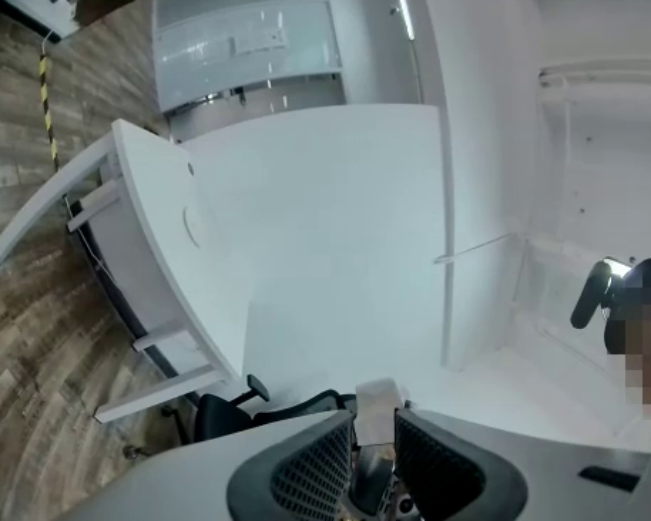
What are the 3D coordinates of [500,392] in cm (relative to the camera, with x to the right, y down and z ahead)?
(192.6, 144.8, 159.3)

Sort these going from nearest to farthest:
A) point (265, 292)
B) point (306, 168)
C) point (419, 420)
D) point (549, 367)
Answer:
1. point (419, 420)
2. point (306, 168)
3. point (265, 292)
4. point (549, 367)

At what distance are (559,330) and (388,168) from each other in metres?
2.44

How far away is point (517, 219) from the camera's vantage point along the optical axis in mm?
1545

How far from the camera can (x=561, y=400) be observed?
3.835ft

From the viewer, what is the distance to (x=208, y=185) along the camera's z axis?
107.3 centimetres

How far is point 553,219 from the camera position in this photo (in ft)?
4.51

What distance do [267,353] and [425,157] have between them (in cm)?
167.6

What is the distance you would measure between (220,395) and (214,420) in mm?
760

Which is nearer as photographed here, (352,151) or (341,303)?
(352,151)

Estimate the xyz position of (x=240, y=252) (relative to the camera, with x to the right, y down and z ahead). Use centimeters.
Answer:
(-46.8, -5.0, 119.6)

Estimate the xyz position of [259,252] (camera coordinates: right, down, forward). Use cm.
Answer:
(-36.4, -4.8, 122.3)

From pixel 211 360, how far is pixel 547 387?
324.6 centimetres

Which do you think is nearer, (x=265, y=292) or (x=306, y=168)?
(x=306, y=168)

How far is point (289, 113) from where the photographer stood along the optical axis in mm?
1062

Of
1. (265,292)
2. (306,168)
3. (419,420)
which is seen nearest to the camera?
(419,420)

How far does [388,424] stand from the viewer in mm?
203

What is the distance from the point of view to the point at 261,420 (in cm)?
117.4

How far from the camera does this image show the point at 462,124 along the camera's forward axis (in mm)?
1193

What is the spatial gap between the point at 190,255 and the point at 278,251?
570 millimetres

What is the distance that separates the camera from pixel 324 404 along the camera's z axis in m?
1.26

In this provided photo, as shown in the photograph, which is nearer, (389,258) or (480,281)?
(389,258)

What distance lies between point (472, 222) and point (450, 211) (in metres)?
0.24
